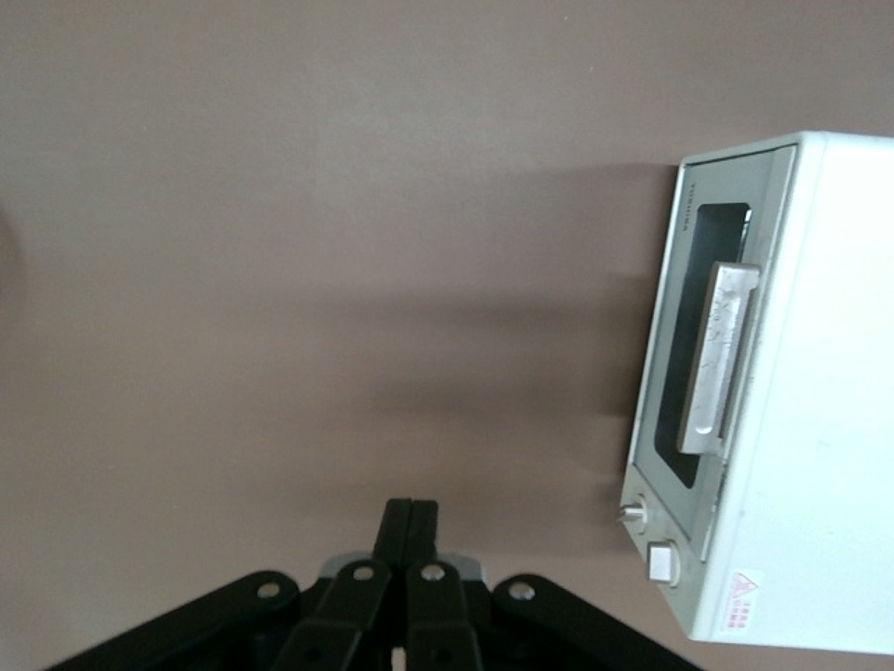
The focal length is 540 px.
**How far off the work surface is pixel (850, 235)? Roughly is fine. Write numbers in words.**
two hundred nine millimetres

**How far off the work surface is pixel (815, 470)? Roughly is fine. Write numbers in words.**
two hundred nine millimetres

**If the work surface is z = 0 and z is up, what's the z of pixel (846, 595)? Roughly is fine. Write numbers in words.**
two hundred eight millimetres

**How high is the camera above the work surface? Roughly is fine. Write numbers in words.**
five hundred thirty-six millimetres

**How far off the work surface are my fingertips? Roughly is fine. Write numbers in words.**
three hundred ninety-seven millimetres

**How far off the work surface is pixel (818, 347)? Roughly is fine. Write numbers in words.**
two hundred nine millimetres

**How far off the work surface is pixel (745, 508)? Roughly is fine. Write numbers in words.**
two hundred eight millimetres

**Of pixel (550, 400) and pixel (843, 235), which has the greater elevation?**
pixel (843, 235)

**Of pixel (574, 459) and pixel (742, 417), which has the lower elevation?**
pixel (574, 459)

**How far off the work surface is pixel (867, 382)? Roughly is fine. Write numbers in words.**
two hundred nine millimetres

